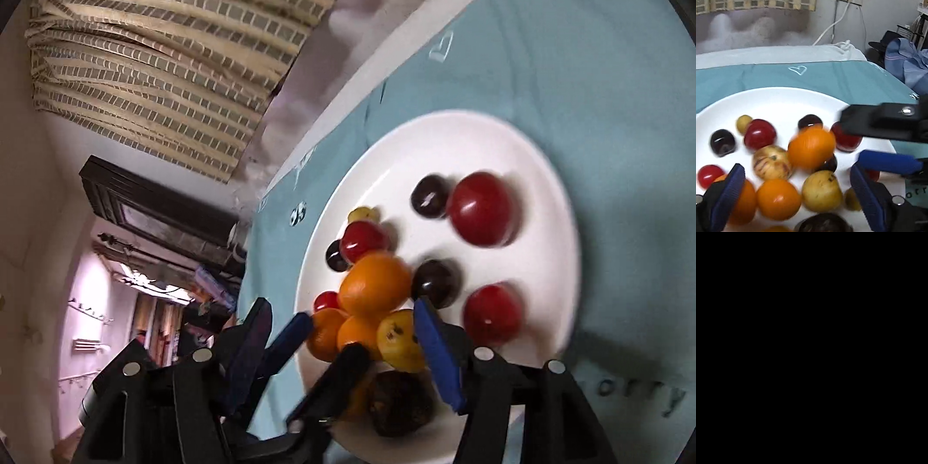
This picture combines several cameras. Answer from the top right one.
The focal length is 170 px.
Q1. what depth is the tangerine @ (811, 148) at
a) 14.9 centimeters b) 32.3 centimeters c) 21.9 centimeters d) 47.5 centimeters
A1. a) 14.9 centimeters

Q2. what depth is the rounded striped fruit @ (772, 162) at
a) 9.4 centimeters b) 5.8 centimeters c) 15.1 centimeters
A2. c) 15.1 centimeters

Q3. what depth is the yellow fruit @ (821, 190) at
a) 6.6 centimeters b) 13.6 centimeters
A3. b) 13.6 centimeters

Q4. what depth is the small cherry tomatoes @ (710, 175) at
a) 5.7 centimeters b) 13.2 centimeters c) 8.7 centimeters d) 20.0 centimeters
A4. b) 13.2 centimeters

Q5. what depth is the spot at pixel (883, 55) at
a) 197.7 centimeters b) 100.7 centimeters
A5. b) 100.7 centimeters

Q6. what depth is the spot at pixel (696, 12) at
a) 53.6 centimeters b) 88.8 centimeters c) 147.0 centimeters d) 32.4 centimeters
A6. a) 53.6 centimeters

